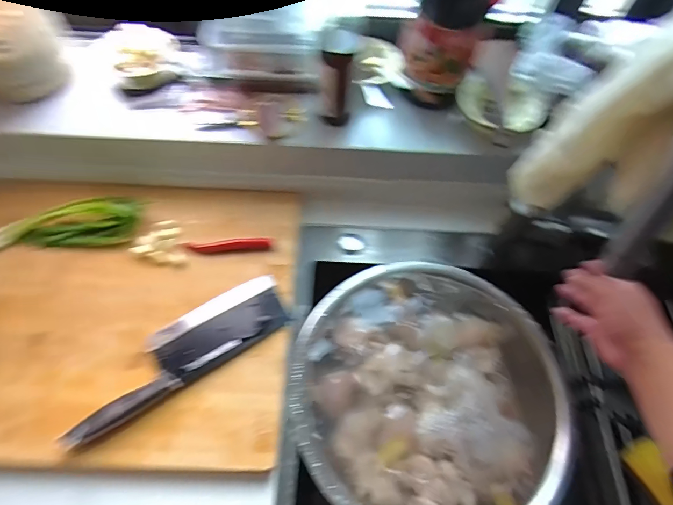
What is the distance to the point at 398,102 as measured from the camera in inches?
24.14

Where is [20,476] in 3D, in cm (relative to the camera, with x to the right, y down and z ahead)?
(-33.7, 23.8, 41.8)

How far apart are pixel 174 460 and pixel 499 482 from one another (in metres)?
0.397

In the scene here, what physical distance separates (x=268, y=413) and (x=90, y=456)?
0.204 meters

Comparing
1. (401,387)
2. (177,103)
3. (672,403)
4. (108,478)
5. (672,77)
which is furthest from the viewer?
(177,103)

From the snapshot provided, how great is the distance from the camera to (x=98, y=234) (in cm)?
58.9

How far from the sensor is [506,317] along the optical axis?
0.592m

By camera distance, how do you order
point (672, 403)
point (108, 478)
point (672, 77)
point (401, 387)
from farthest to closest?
point (401, 387), point (108, 478), point (672, 403), point (672, 77)

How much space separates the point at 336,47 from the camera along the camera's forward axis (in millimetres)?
525

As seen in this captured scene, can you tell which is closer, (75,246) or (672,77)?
(672,77)

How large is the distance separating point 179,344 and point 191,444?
0.409 feet

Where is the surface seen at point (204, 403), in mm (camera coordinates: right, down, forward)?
(-163, 187, 486)

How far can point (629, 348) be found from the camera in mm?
403

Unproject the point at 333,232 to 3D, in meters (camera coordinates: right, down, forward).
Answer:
(-0.006, -0.032, 0.639)

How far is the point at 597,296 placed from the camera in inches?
16.92

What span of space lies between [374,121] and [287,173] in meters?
0.168

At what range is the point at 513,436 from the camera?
516mm

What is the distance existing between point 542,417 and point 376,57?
1.919 ft

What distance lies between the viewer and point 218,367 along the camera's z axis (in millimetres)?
508

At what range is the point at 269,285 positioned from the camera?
22.74 inches

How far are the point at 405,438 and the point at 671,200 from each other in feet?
1.348

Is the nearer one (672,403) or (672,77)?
(672,77)

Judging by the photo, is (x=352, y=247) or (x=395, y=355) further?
(x=352, y=247)
